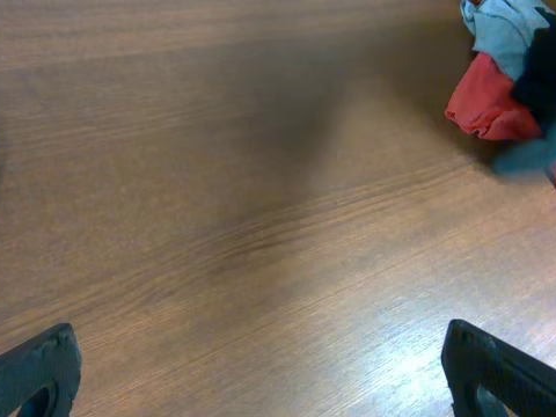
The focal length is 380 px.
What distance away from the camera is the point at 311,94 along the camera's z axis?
19.75 inches

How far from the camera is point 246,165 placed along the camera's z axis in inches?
16.77

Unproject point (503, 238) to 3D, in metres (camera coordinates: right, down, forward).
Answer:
(0.314, 0.041, 0.533)

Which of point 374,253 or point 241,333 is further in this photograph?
point 374,253

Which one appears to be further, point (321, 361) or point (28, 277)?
point (321, 361)

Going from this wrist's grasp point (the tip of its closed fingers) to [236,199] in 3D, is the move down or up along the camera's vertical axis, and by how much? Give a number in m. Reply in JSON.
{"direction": "up", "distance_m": 0.043}

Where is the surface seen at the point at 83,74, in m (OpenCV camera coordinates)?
(-0.209, -0.144, 0.394)

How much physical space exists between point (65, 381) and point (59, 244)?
28.0 cm

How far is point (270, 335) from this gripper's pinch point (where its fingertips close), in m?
0.286

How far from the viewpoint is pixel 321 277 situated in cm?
40.9

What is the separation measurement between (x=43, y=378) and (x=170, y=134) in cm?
35.4

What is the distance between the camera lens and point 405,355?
0.412 meters

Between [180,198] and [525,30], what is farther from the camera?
[525,30]

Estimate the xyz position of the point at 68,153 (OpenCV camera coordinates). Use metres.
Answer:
(-0.204, -0.054, 0.358)

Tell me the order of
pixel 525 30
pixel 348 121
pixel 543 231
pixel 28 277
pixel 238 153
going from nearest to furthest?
1. pixel 28 277
2. pixel 238 153
3. pixel 348 121
4. pixel 543 231
5. pixel 525 30

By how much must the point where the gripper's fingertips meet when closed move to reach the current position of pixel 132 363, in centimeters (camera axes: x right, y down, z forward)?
(-11.9, 9.8, 21.9)

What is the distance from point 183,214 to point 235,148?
101mm

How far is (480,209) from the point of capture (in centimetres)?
53.8

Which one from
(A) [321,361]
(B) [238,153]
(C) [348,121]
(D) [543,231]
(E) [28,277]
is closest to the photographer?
(E) [28,277]

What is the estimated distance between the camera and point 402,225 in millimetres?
477

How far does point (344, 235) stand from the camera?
43.9 cm

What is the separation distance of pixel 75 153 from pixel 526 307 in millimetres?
574

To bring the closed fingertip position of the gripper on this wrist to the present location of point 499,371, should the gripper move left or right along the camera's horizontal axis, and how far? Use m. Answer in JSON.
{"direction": "right", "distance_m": 0.048}

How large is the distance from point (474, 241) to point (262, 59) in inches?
14.61

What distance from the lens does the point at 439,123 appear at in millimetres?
576

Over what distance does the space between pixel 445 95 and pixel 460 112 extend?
37mm

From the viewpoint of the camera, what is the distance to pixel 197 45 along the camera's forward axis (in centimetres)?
46.4
